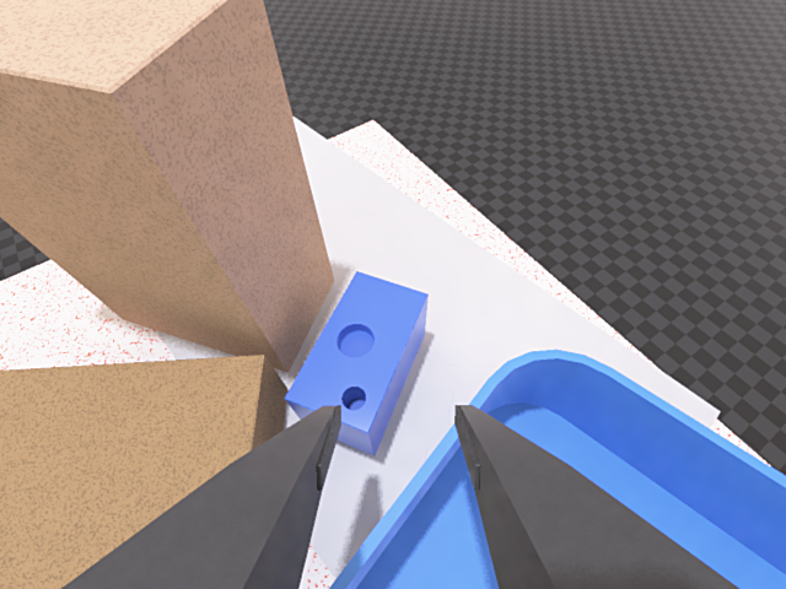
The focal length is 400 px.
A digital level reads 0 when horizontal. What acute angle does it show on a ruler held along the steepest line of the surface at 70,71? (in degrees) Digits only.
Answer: 0
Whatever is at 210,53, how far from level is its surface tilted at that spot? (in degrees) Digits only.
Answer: 90
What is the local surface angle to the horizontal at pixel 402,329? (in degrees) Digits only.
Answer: 0
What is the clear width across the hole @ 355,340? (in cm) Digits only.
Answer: 1.9
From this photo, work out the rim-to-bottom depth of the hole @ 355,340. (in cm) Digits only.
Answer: 0.8
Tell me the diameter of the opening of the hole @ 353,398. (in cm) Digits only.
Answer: 1.2
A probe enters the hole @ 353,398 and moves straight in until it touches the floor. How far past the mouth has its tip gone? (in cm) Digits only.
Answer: 1.8
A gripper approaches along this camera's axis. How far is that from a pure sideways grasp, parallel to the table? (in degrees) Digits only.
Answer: 57
